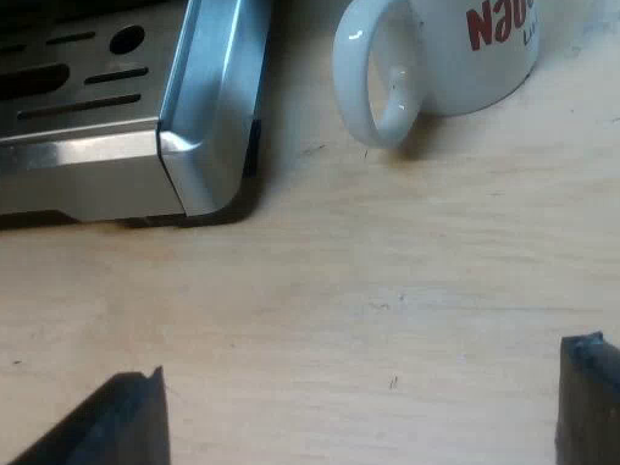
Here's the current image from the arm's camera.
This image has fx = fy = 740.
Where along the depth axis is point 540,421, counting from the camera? Around 26.9 cm.
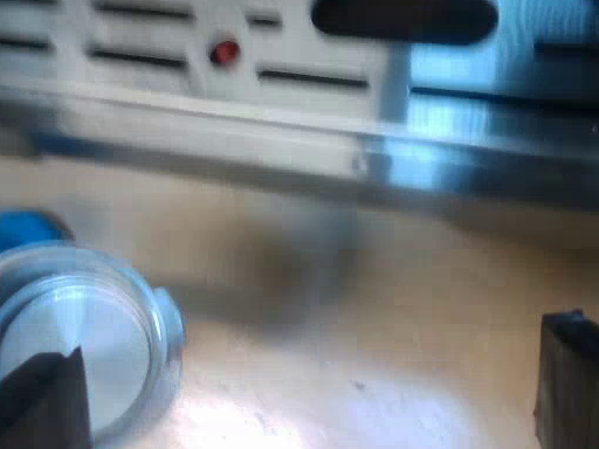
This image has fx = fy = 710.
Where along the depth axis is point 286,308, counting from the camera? Around 27.4 cm.
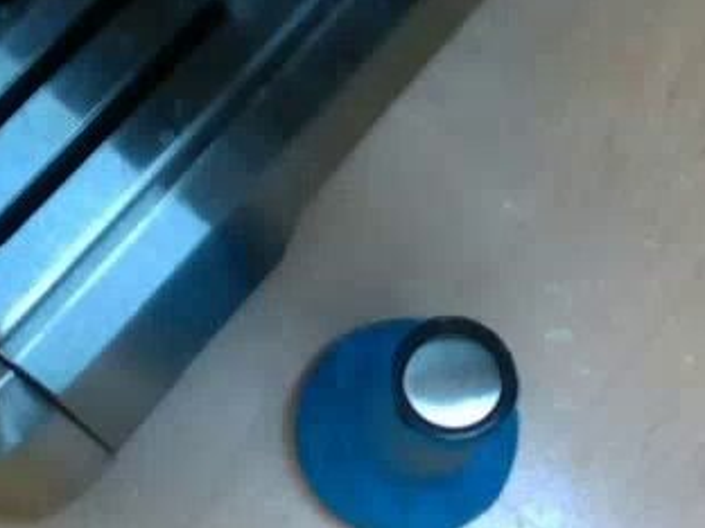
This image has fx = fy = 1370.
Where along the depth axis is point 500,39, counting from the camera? Around 34.2 cm.
